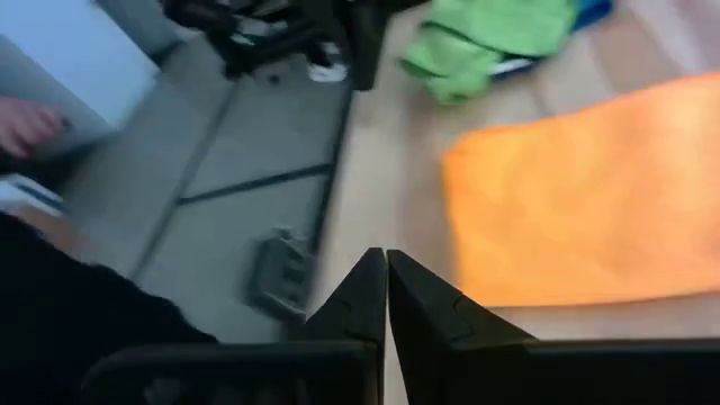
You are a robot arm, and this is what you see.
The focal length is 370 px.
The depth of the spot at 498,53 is 1 ft.
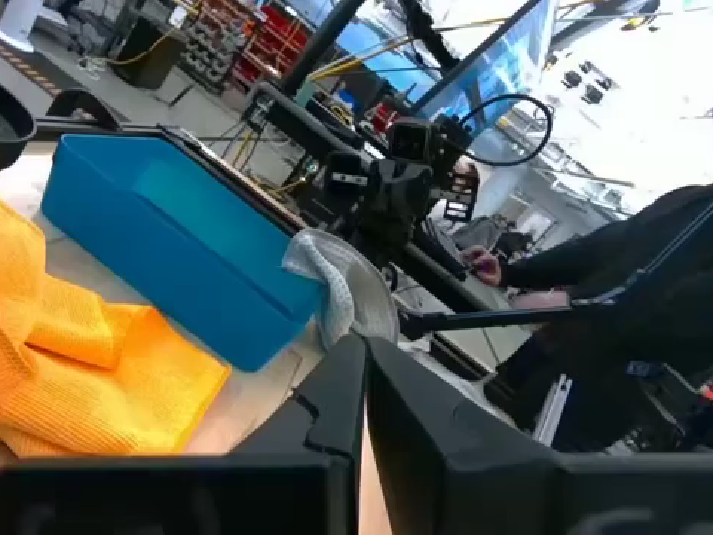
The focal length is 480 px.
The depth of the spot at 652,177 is 12 ft.
